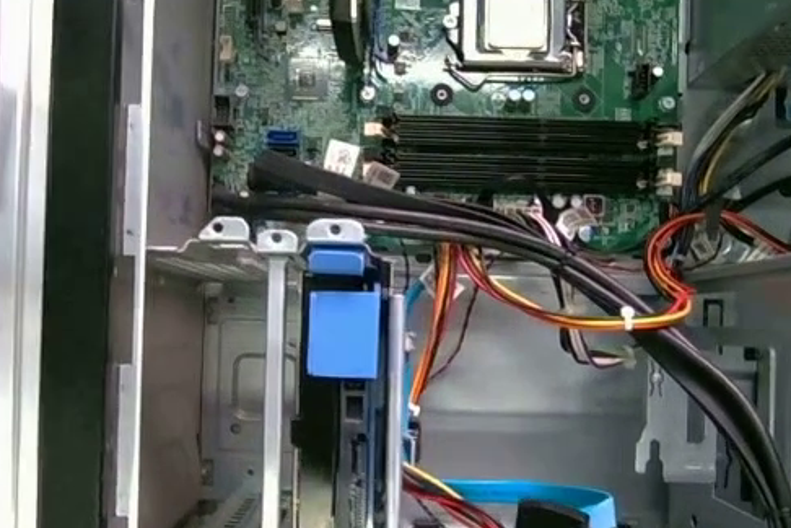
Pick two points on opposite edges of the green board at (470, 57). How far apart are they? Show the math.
Actual size ≈ 24.2 cm
Edge pixels: (220, 57), (677, 57)
Size in the image = 677 - 220 = 457 px
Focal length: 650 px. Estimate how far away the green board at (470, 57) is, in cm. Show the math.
Depth = focal length * actual size / size in the image = 650 * 24.2 / 457 = 34.4 cm
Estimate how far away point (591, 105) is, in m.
0.34
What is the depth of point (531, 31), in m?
0.33
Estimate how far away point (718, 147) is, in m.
0.33
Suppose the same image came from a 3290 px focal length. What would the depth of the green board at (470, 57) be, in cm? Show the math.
Depth = focal length * actual size / size in the image = 3290 * 24.2 / 457 = 174.2 cm
